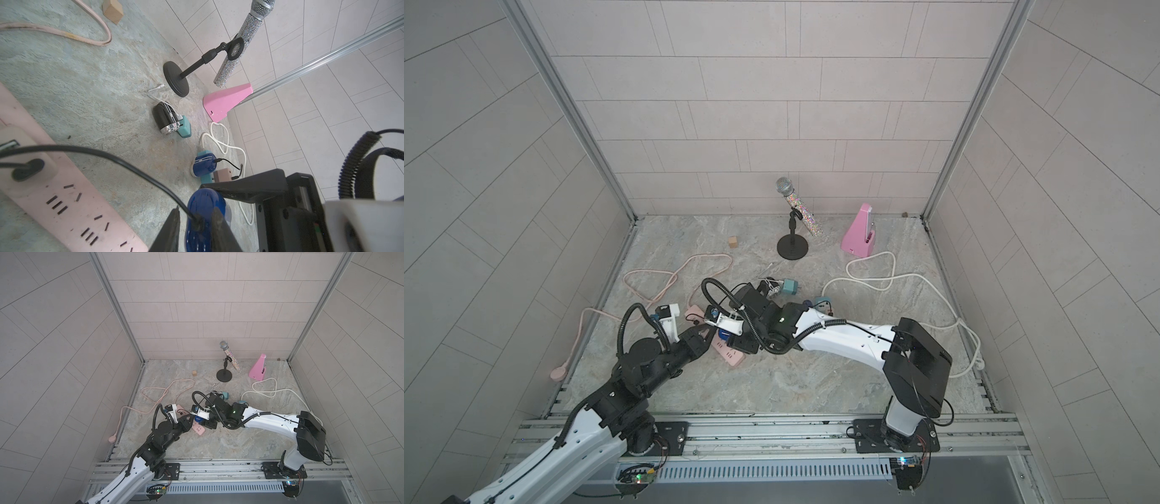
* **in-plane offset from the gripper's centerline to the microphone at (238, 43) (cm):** 11.4 right and 11.6 up
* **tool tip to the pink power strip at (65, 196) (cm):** 14.5
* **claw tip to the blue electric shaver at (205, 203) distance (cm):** 2.8
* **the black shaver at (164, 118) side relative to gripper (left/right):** left
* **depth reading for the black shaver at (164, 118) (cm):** 31.5
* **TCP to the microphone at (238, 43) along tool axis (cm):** 37.7
